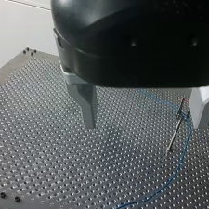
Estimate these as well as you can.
Compute the depth of the surface at (x=59, y=151) in camera coordinates. Answer in cm. Roughly is fine.
70 cm.
Say the depth of the surface at (x=27, y=43). Answer in cm. Roughly is fine.
166 cm.
Find which of the surface at (x=51, y=35) and the surface at (x=25, y=149) lies farther from the camera.
The surface at (x=51, y=35).
At what distance from the camera does the surface at (x=24, y=111) appear (cm)? Roughly is fine.
81 cm.
Is the surface at (x=20, y=158) more remote from the camera than the surface at (x=172, y=93)? (Y/N)
N.
Compute the norm of the vector from the surface at (x=27, y=43) to the surface at (x=172, y=93). Answer in cm. Roughly is fine.
98 cm.
Distance of the surface at (x=20, y=158) relative to the surface at (x=51, y=35) (cm)? Roughly is fine.
107 cm.
